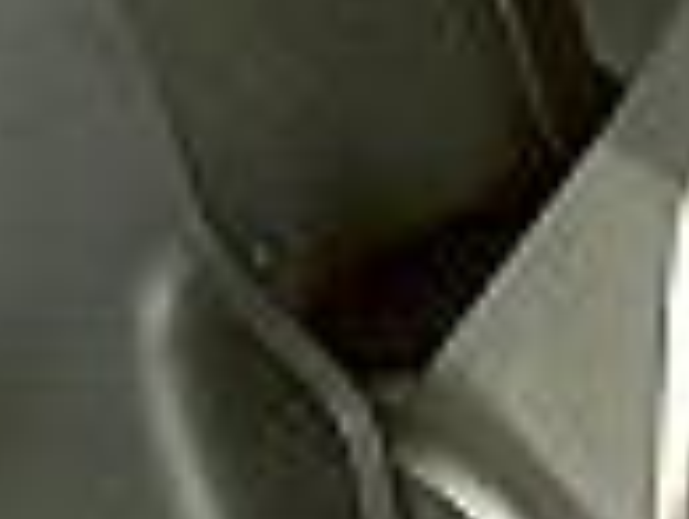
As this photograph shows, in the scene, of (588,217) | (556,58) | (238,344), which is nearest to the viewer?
(588,217)

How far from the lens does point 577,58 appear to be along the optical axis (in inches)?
15.27

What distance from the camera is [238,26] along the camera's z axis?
0.311 metres

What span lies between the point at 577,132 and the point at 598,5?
1.94 inches

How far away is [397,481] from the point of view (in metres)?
0.261

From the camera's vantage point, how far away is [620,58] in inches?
15.20

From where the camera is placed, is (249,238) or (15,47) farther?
(249,238)

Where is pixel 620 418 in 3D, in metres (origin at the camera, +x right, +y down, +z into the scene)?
(0.061, 0.036, 0.215)

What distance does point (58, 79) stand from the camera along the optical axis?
24.2 centimetres

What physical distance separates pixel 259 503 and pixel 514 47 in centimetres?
22.1

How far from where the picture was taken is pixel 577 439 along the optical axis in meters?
0.223

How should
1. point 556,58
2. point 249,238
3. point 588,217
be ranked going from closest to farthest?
point 588,217, point 249,238, point 556,58

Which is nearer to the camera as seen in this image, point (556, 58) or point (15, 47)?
point (15, 47)

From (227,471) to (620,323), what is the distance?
11.5cm

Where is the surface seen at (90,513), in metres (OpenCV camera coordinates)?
(-0.067, 0.067, 0.244)

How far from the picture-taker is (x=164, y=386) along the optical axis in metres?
0.255

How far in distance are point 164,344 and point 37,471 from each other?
47mm

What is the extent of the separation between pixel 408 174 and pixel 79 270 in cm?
14.9

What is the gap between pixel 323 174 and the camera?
1.086 ft

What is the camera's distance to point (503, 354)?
231mm

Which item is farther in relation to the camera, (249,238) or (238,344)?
(249,238)

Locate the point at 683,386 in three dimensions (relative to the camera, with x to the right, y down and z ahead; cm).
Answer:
(7.2, 2.8, 20.7)

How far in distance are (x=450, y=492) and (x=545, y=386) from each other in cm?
4.2
